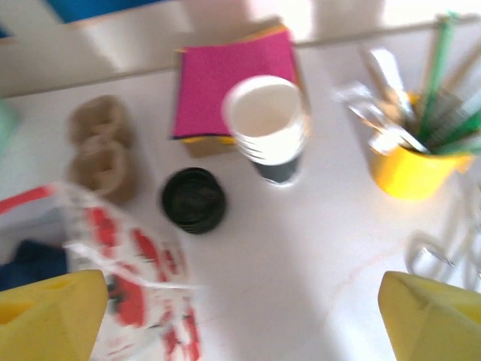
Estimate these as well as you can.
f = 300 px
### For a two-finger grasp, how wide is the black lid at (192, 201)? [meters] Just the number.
0.097

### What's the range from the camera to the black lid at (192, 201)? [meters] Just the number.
0.432

